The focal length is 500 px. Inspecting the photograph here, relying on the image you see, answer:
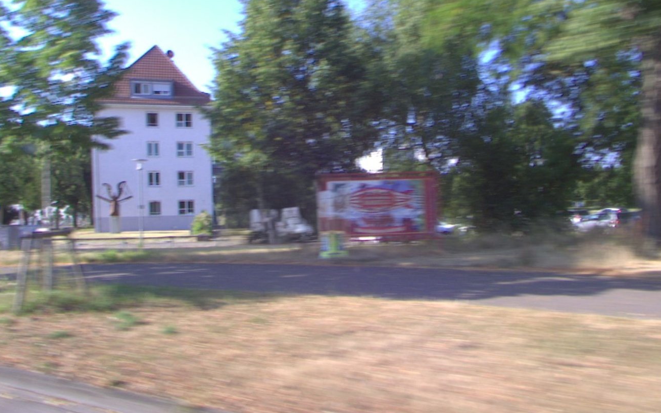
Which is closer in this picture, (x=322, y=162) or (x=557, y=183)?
(x=322, y=162)

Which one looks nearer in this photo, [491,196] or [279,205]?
[279,205]

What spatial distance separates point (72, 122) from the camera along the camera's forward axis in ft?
27.3

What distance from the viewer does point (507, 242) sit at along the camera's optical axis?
627 inches

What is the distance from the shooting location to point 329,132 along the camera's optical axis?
16.1m

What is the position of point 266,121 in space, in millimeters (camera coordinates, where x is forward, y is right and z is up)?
(14156, -1784, 2298)

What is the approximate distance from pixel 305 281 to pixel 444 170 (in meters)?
10.1

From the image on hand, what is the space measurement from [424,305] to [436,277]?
2.99 metres

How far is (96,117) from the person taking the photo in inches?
320

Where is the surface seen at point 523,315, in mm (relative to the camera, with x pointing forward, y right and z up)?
(6692, 2618, -1422)

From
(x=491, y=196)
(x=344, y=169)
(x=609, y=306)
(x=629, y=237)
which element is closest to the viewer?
(x=609, y=306)

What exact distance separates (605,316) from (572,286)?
2246 millimetres

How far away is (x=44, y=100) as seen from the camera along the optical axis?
25.0 feet

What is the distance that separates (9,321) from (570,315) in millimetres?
7660

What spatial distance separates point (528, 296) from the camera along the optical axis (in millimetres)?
8098

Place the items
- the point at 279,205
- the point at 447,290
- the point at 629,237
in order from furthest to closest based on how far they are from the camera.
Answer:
the point at 279,205
the point at 629,237
the point at 447,290

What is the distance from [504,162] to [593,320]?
15.3 m

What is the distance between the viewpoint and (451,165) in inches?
806

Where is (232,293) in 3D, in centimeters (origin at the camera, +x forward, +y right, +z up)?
(913, -178, -154)

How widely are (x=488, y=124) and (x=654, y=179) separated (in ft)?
30.8

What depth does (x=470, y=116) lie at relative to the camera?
760 inches

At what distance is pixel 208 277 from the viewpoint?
11.6m

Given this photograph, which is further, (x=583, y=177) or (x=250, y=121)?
(x=583, y=177)
